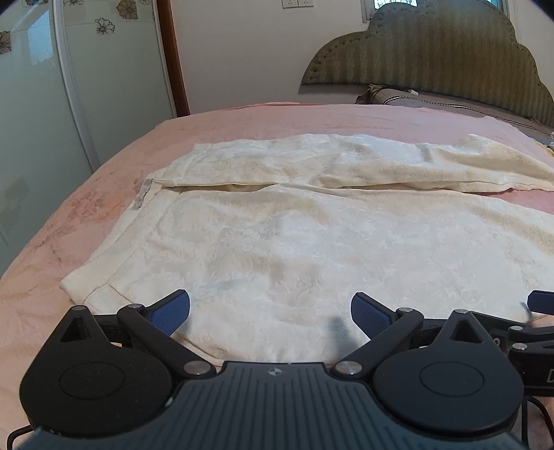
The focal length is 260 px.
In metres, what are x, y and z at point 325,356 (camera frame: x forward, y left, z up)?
(0.154, -0.035, -0.082)

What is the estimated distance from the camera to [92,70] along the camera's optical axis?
2.362 feet

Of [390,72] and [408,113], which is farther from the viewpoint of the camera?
[390,72]

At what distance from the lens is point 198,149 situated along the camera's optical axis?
46.5cm

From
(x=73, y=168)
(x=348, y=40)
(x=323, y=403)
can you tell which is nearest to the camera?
(x=323, y=403)

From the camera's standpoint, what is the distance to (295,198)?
0.324 metres

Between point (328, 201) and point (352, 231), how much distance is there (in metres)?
0.060

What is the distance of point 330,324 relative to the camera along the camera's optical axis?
0.174 metres

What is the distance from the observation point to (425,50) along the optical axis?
104.2cm

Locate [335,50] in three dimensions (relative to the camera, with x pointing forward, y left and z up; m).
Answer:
(1.166, -0.353, 1.018)

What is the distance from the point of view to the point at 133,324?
0.263 ft

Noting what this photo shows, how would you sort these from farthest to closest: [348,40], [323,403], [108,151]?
[348,40] → [108,151] → [323,403]

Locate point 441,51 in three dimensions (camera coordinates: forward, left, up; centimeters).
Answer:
(101.4, -101.9, 108.5)

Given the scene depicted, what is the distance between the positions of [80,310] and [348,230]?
25.7 cm

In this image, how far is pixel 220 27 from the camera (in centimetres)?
117.3

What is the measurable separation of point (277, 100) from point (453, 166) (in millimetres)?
1322

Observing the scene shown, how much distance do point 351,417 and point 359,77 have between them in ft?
5.177

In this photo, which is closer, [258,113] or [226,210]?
[226,210]

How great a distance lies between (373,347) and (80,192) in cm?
51.0

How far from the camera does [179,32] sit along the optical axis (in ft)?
3.914

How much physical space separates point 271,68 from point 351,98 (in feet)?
1.673

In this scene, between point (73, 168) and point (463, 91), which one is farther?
point (463, 91)

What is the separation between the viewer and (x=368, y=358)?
0.065 m
